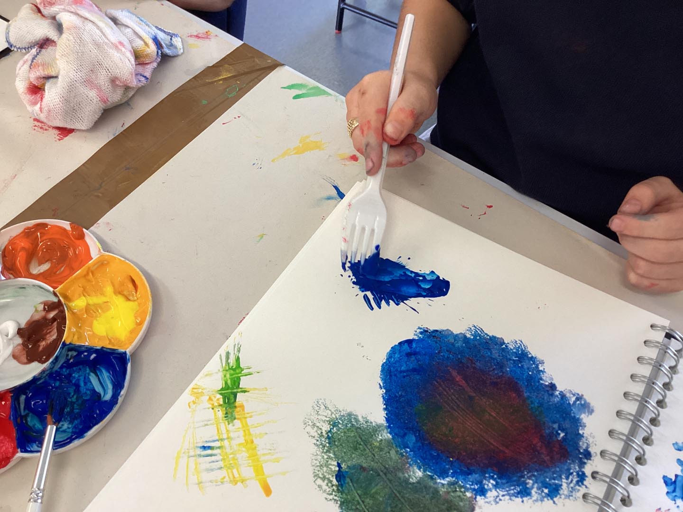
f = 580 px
[request] Tell me the actual length of the white plastic fork. Answer in mm.
[reply] 156 millimetres.
[request] how long is the fork handle at (394, 94) actually, not in the image
Answer in mm.
[reply] 106 millimetres.
